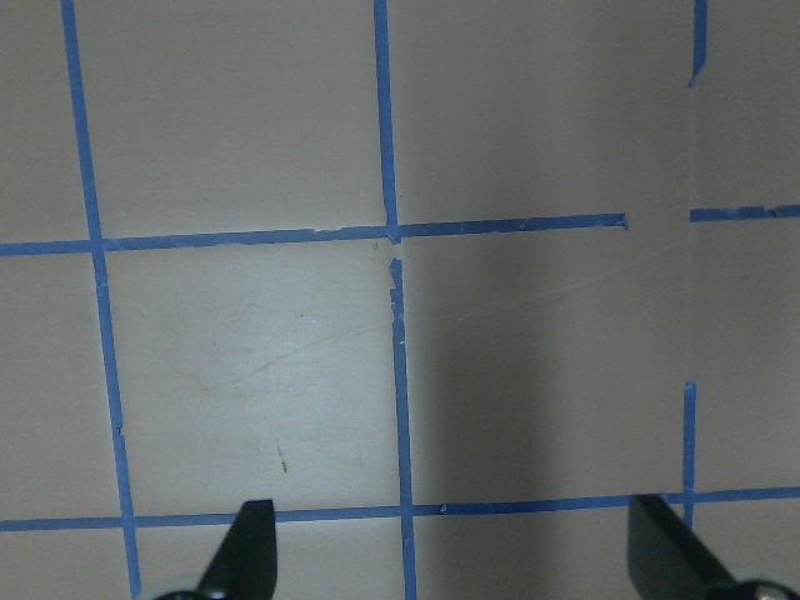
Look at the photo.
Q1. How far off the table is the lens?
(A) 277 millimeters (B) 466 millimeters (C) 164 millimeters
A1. B

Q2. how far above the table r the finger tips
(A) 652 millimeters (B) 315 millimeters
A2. B

